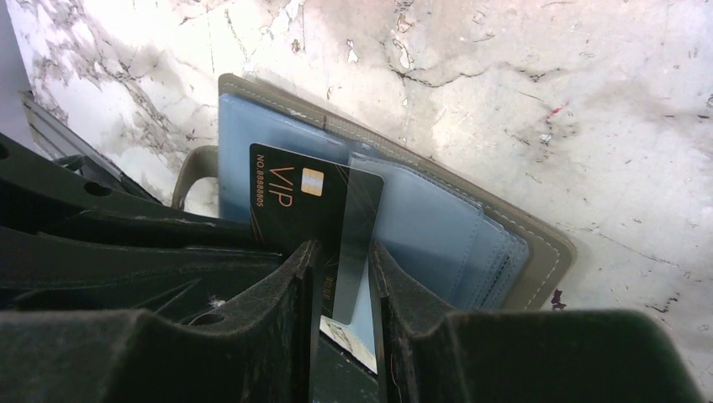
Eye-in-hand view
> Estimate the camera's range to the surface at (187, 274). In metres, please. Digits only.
0.144
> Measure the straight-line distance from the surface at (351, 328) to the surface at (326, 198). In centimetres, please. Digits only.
7.5
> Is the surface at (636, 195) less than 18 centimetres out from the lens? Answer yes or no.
yes
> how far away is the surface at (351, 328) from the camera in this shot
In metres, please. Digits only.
0.181
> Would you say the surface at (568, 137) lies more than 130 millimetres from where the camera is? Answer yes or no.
no
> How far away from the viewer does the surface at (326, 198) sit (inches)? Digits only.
5.7
